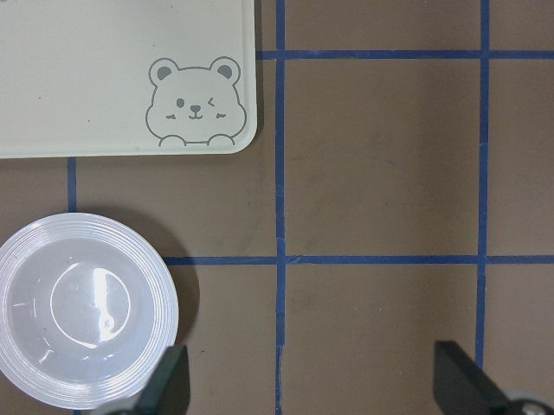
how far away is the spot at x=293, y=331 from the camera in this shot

0.479 m

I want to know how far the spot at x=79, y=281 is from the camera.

0.469 m

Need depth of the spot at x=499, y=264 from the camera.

0.476 m

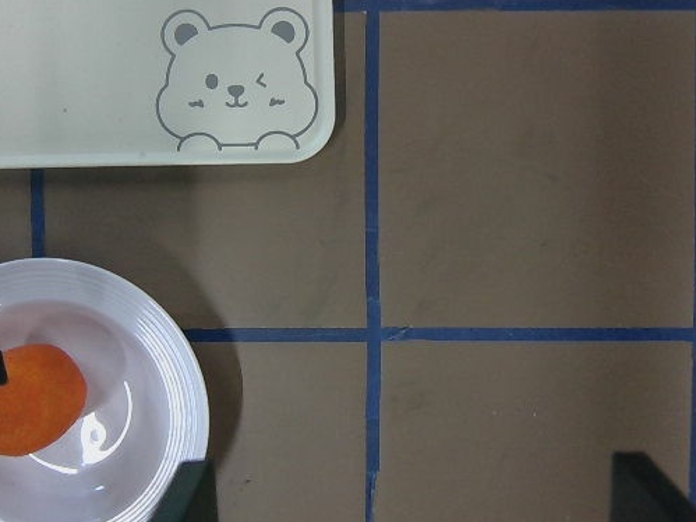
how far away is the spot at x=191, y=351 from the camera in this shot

0.451 m

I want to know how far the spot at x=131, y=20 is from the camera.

0.460 m

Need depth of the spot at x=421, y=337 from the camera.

0.476 m

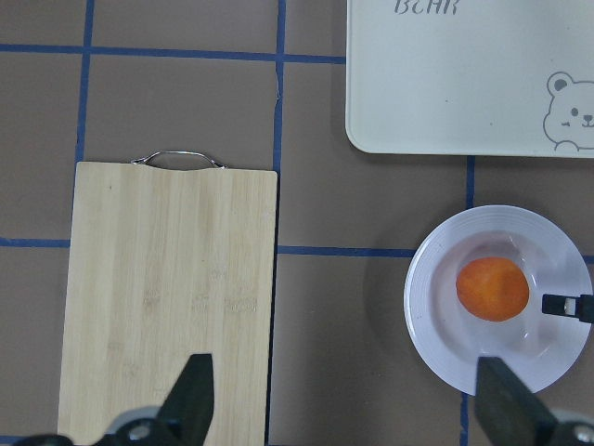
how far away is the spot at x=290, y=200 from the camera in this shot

0.529 m

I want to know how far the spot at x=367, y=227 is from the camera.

0.530 m

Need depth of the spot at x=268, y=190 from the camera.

0.525 m

